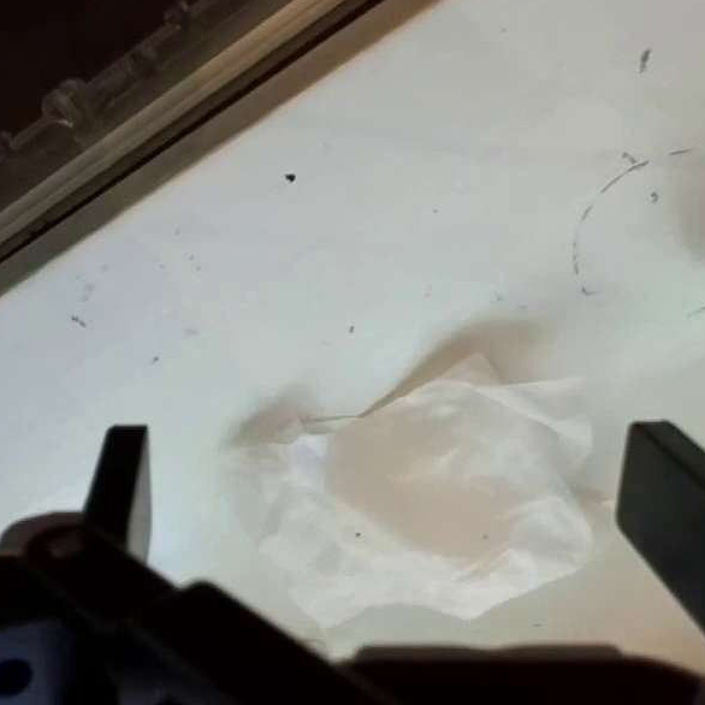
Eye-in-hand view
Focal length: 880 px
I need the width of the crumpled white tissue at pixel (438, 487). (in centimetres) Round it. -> 10 centimeters or so.
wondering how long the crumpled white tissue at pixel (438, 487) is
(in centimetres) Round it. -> It's 15 centimeters long.
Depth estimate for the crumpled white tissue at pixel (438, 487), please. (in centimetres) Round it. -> The crumpled white tissue at pixel (438, 487) sits about 39 centimeters away.
